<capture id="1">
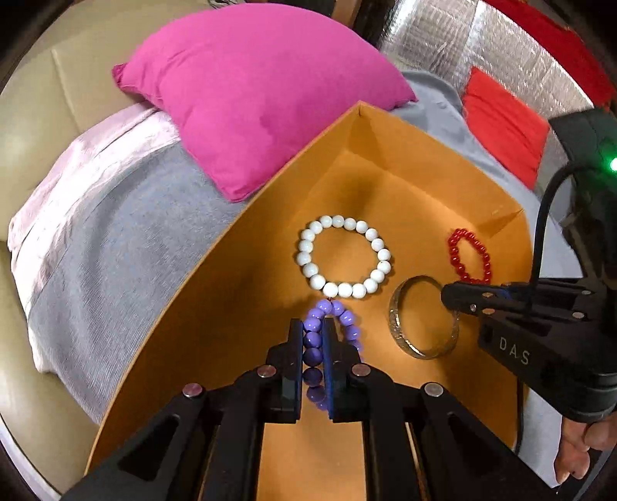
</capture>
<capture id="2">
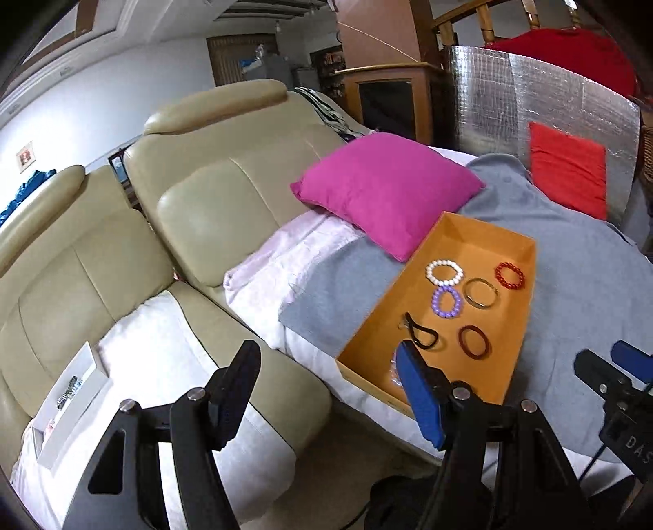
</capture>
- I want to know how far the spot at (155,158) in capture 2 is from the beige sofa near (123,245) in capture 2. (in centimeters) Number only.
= 25.4
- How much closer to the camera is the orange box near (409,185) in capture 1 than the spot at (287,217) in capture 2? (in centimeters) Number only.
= 40.5
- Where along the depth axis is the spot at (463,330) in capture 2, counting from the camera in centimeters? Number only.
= 32.4
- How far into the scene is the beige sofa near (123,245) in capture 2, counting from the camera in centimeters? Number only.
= 49.4
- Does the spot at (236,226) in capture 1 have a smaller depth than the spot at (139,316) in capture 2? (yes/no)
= Yes
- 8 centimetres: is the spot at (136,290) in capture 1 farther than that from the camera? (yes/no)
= Yes
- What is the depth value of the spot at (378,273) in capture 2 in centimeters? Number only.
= 45.0
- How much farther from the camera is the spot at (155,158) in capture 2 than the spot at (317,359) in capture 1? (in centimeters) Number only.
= 40.7
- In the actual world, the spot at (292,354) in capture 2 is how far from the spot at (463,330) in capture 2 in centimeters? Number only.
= 28.7
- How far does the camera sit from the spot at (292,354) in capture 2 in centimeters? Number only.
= 42.8
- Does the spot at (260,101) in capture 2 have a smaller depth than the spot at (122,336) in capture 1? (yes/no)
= No
